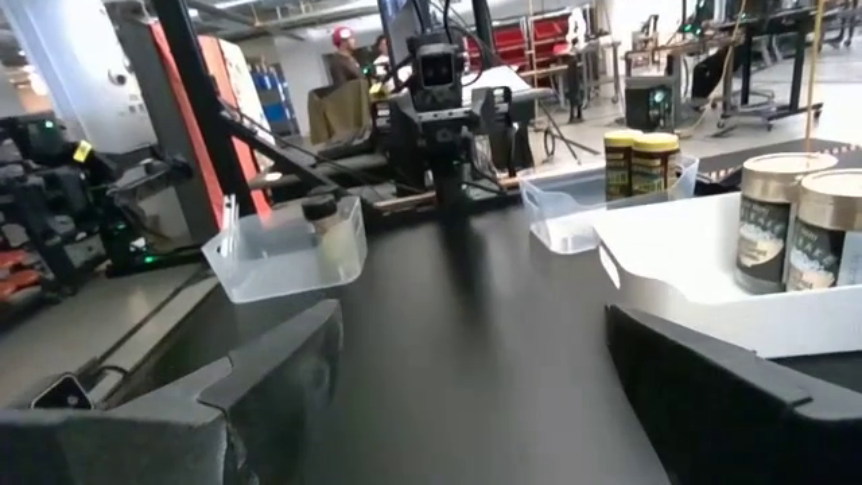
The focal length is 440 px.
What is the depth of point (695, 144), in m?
3.995
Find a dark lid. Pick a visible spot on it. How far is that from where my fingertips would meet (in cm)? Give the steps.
Where the fingertips would meet: pixel (479, 319), depth ≈ 10.9 cm
Dark lid: pixel (318, 206), depth ≈ 55.5 cm
Ahead = object depth − fingertip depth = 55.5 − 10.9 = 44.6 cm
Right of the fingertips ≈ -16.1 cm
Down from the fingertips ≈ -6.8 cm
Distance = √(ahead² + right² + down²) = √(44.6² + (-16.1)² + (-6.8)²) = 47.9 cm
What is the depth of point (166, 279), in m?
0.736
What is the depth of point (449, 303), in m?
0.477
